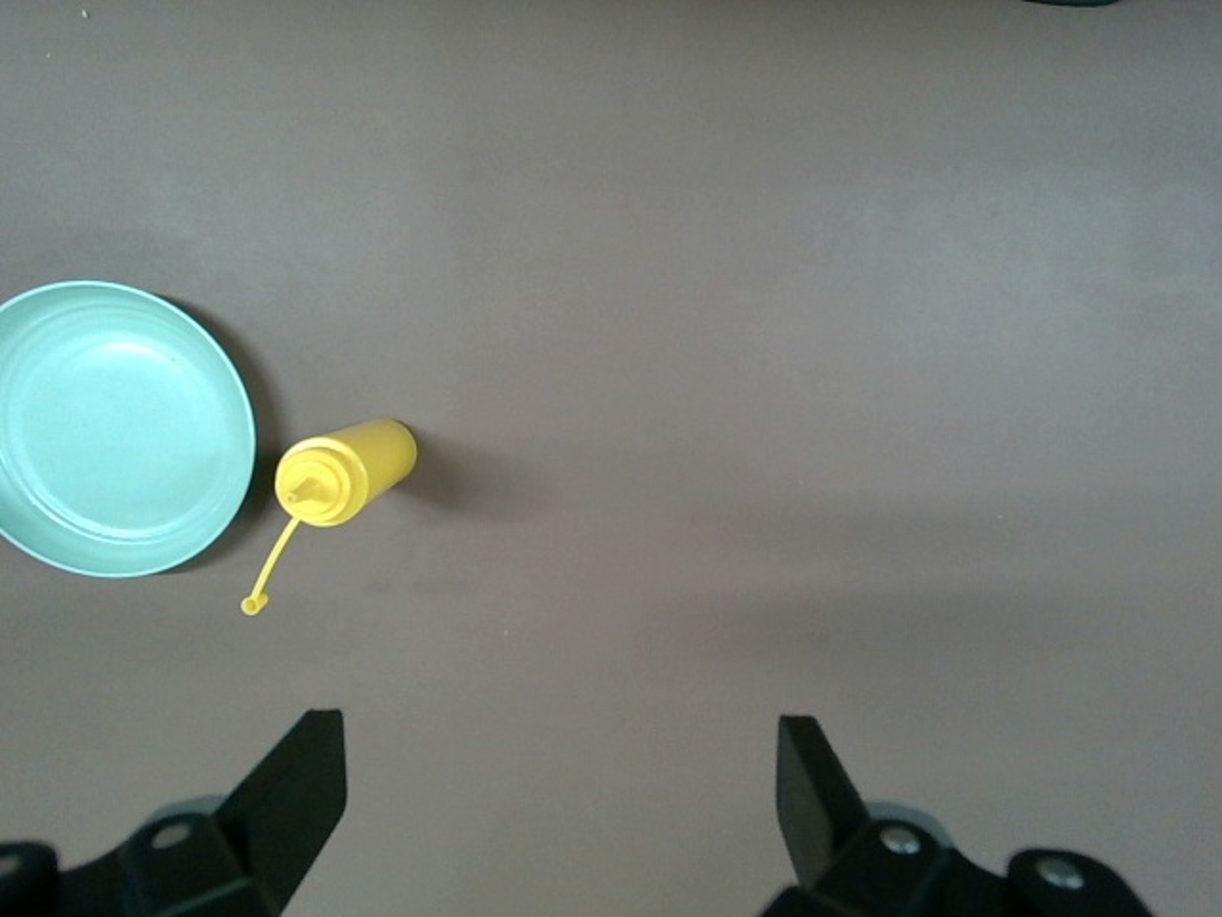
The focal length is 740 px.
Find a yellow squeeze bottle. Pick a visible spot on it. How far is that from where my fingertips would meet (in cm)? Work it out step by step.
Where the fingertips would meet: pixel (567, 730), depth ≈ 16.4 cm
Yellow squeeze bottle: pixel (329, 476), depth ≈ 37.9 cm
Forward = object depth − fingertip depth = 37.9 − 16.4 = 21.5 cm
Right of the fingertips ≈ -13.6 cm
Down from the fingertips ≈ -5.2 cm
Total distance = √(forward² + right² + down²) = √(21.5² + (-13.6)² + (-5.2)²) = 26.0 cm
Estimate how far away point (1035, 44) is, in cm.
50.5
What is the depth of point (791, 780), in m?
0.135
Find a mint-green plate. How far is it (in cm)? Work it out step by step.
Location: (125, 405)
Edge pixels: (127, 287), (127, 575)
Apparent size = 575 − 287 = 288 px
Real size ≈ 19.5 cm
Depth = focal length × real size ÷ apparent size = 740 × 19.5 ÷ 288 = 50.1 cm
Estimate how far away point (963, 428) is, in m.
0.543
